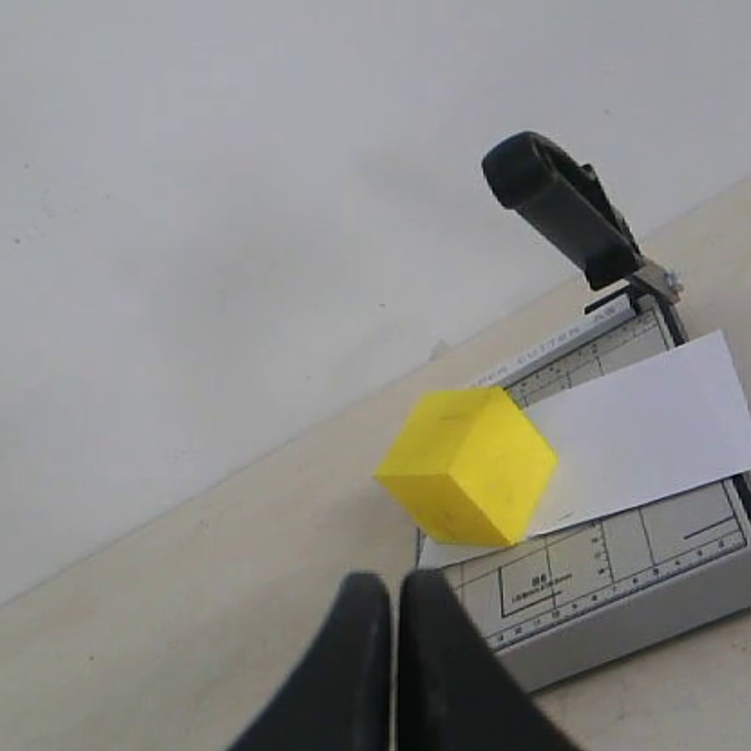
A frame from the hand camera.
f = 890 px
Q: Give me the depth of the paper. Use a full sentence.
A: The scene depth at the paper is 458 mm.
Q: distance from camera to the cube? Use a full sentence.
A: The estimated depth of the cube from the camera is 442 mm.
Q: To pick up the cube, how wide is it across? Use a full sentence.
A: Side to side, the width of the cube is about 81 mm.
